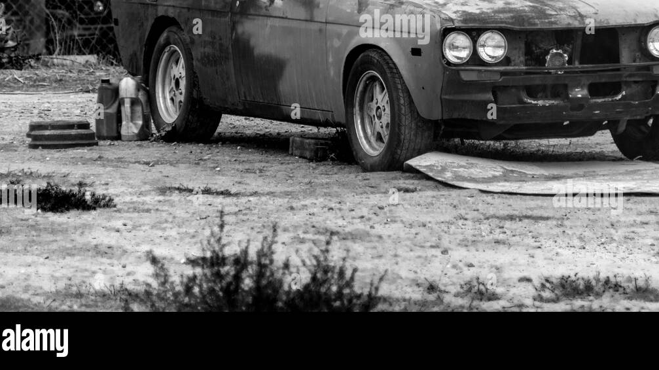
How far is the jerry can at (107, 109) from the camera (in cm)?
1903.1
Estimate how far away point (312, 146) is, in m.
16.953
